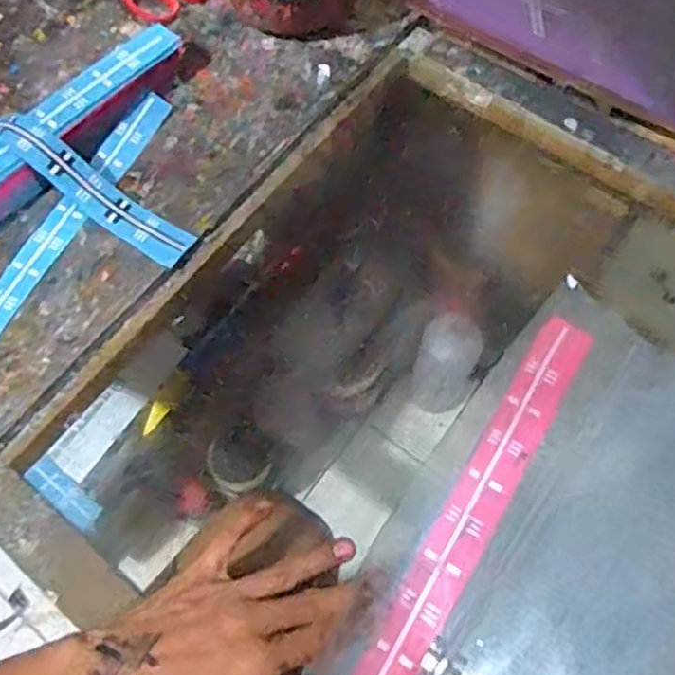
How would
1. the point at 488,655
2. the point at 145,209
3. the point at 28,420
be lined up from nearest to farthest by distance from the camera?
the point at 488,655 < the point at 28,420 < the point at 145,209

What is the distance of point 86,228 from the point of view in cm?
59.2

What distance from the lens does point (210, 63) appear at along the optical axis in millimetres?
676

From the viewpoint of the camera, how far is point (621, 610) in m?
0.508

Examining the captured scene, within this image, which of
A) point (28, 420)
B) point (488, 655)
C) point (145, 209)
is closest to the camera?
point (488, 655)

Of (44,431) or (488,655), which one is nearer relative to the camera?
(488,655)

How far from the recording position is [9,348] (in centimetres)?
54.7

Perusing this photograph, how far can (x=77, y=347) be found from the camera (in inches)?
21.85

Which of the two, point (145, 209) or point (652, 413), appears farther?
point (145, 209)

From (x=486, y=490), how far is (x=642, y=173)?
0.320 m

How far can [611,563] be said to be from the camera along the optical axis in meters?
0.518

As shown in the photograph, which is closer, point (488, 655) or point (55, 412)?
point (488, 655)

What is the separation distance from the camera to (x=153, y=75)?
0.635 metres

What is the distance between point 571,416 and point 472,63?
0.352m

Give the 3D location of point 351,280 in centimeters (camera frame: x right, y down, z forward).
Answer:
(1.0, -5.2, 64.2)

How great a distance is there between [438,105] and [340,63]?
0.335 feet

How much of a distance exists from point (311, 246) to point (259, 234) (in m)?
0.047

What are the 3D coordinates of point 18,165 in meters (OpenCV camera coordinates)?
(-0.265, -0.143, 0.572)

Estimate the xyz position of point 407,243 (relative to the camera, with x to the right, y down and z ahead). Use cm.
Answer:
(6.0, -8.6, 65.3)

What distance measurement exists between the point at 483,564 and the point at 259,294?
270 mm

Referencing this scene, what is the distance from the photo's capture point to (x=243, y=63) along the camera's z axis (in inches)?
26.83

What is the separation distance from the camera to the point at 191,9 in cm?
70.4

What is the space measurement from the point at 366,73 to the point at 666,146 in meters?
0.271
